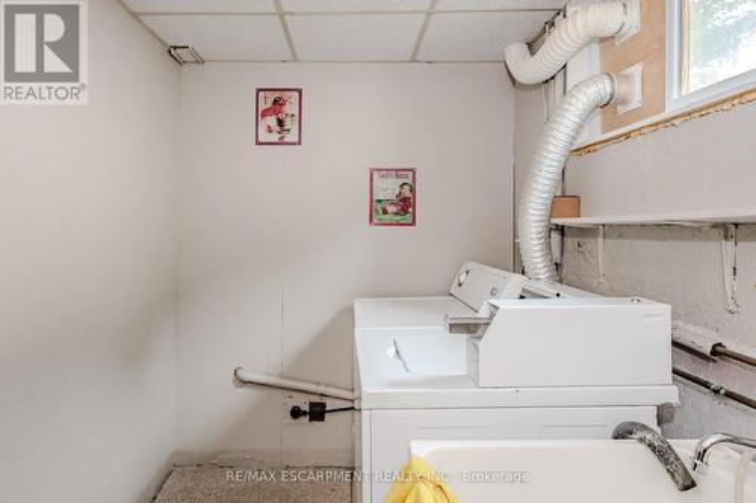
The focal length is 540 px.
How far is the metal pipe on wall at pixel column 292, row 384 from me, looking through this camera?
2.41 meters
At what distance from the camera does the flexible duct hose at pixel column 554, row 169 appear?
1.83 meters
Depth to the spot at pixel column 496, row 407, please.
1.36 meters
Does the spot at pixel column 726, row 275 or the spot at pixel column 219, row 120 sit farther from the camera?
the spot at pixel column 219, row 120
